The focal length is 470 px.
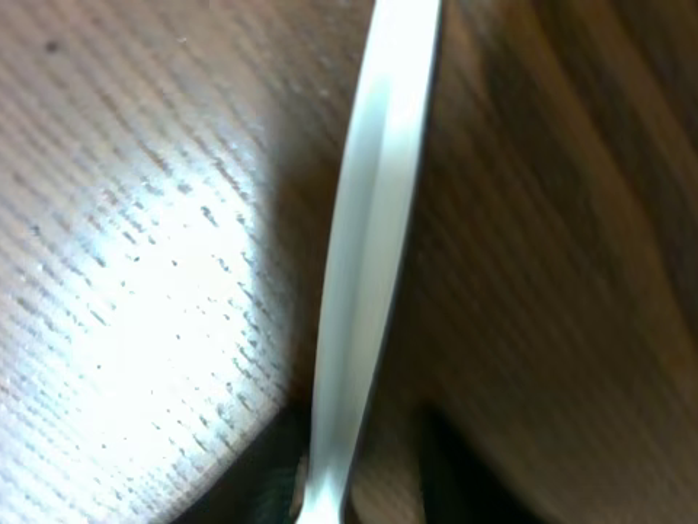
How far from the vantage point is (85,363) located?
0.09m

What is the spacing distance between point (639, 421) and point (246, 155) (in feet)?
0.30

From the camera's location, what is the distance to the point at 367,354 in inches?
3.37

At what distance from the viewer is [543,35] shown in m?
0.07

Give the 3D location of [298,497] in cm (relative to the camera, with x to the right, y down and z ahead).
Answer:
(-1.1, 4.9, 9.8)

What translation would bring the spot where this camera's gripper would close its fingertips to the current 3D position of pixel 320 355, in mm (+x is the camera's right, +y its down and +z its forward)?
(-5, -17, -9)

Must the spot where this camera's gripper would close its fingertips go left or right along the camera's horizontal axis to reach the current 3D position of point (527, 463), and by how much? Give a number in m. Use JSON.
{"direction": "right", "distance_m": 0.038}

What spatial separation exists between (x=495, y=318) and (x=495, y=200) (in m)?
0.02

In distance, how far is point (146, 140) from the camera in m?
0.07

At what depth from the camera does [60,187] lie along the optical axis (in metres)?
0.08

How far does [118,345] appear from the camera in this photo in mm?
89

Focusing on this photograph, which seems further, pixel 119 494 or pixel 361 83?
pixel 119 494

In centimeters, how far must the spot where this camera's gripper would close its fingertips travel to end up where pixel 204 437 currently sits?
2.9

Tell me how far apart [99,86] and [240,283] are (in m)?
0.04

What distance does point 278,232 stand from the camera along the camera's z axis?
0.08 metres

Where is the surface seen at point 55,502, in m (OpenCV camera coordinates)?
(-0.064, 0.053, 0.102)

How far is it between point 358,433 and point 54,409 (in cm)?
6.1

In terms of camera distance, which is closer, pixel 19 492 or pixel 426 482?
pixel 426 482

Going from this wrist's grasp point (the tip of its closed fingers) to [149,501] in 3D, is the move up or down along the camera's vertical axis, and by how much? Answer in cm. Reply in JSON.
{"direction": "down", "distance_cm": 1.9}

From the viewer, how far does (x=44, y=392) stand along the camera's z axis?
0.304ft

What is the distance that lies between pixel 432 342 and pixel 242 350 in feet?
0.12

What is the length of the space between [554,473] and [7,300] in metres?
0.11

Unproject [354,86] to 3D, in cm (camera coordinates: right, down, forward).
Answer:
(0.1, -2.6, 7.1)

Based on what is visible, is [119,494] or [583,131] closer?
[583,131]

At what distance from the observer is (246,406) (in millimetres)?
92
